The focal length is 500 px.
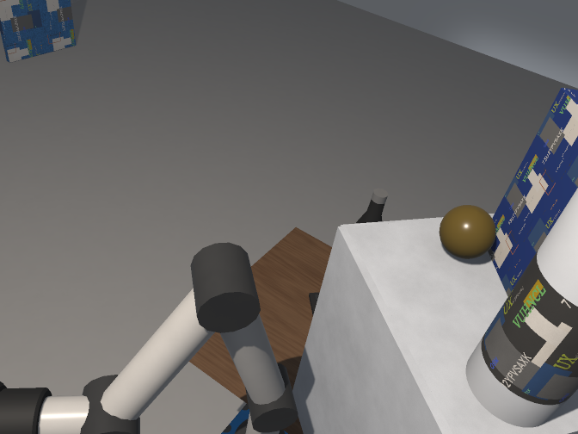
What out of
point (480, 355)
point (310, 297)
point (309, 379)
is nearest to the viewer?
point (480, 355)

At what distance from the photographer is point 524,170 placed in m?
0.58

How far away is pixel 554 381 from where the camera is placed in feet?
1.33

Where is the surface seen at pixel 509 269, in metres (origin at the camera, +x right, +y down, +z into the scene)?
(0.261, 0.062, 0.584)

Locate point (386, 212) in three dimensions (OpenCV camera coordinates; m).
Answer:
(0.515, -0.025, 2.621)

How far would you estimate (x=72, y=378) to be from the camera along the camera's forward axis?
1.67 meters

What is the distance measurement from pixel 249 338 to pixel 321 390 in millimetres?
232

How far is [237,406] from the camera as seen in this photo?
167.9 centimetres

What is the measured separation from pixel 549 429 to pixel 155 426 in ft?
4.56

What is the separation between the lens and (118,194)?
2417 millimetres

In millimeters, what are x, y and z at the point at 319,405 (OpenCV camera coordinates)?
(46, 281, 747)

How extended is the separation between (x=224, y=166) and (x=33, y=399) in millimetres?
2219

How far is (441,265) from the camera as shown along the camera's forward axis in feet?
1.99

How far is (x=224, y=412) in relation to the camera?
5.425ft

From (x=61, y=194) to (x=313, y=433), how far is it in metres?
1.97

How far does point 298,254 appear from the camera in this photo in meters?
1.16

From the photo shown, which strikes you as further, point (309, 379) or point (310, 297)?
point (310, 297)

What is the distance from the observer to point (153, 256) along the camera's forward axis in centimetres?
214.3

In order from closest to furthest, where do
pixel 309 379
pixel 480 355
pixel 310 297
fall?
pixel 480 355
pixel 309 379
pixel 310 297

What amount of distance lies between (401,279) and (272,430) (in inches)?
11.56

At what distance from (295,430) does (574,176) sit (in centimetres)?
59.4
